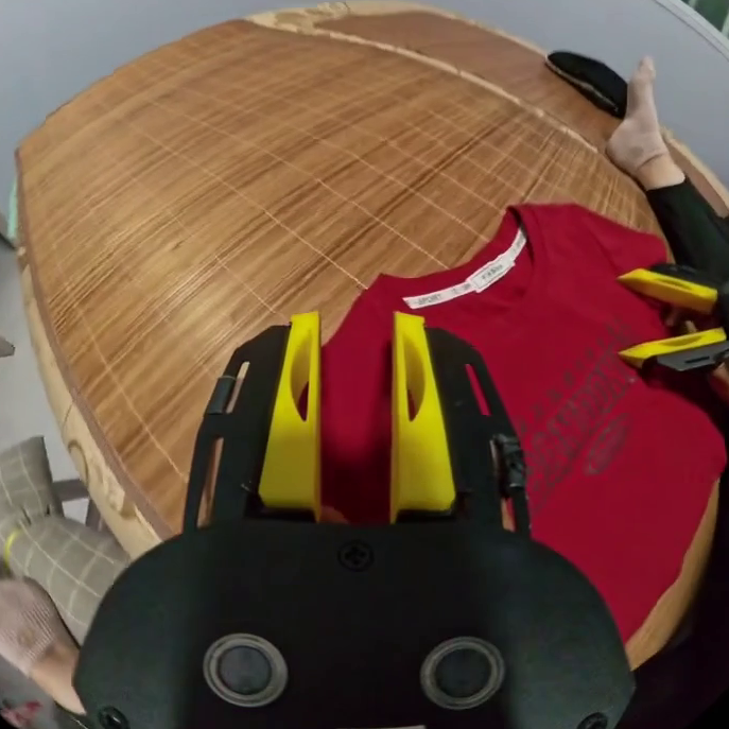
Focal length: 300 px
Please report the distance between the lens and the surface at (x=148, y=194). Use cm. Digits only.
27.1
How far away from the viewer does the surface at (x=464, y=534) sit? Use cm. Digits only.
5.4
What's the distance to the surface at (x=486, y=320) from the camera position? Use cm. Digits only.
25.4
